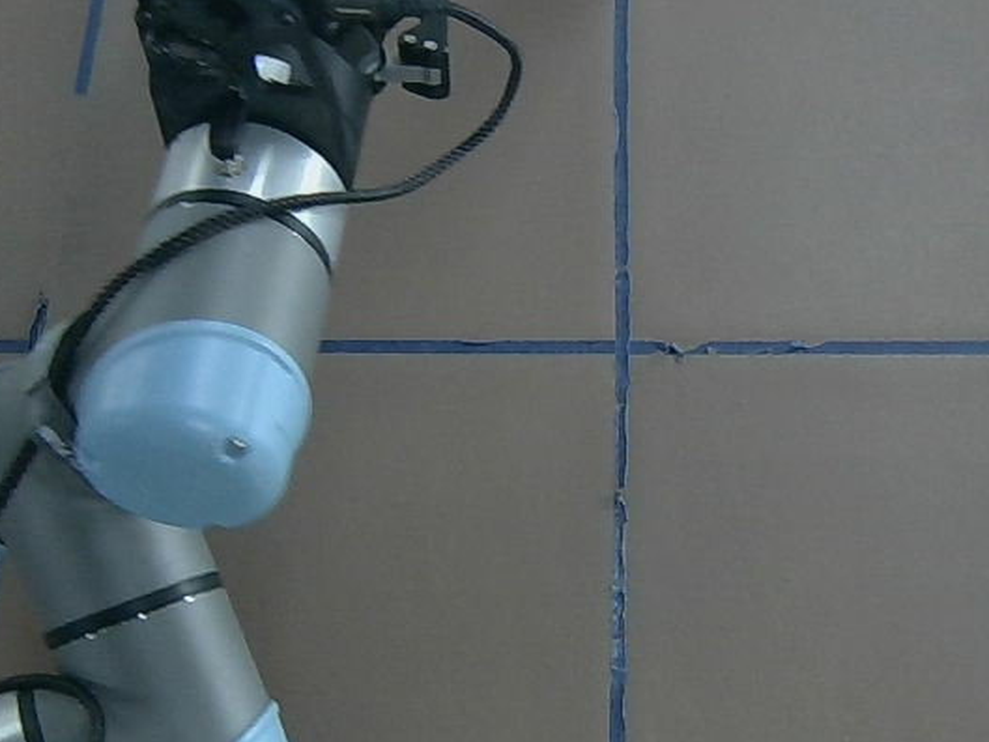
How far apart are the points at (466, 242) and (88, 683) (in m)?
0.484
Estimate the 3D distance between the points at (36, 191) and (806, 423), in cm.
57.3
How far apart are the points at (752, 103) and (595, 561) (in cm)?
37.7
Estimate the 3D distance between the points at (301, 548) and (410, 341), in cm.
16.2
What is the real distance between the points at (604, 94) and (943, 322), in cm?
30.5
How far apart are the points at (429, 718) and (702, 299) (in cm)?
34.2
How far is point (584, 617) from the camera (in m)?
0.828
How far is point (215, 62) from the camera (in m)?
0.504
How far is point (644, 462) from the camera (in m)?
0.864
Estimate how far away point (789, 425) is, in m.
0.878
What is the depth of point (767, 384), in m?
0.888
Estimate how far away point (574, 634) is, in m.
0.826
